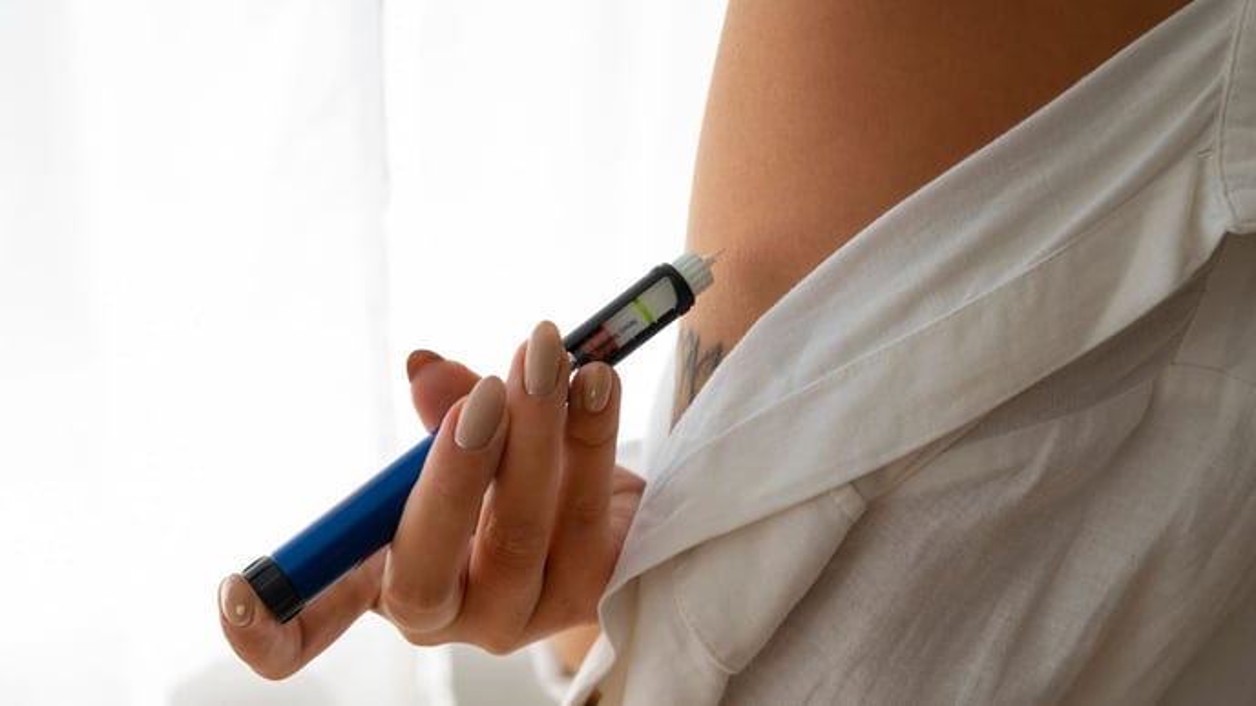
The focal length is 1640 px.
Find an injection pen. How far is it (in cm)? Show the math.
Location: (397, 478)
Opposite edges: (258, 595), (711, 259)
Apparent size = sqrt((711 - 258)^2 + (595 - 259)^2) = 564 px
Physical size: about 16.0 cm
Depth = focal length * physical size / apparent size = 1640 * 16.0 / 564 = 46.5 cm
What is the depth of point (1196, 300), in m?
0.47
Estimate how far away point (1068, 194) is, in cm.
46.5
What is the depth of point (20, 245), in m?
0.54
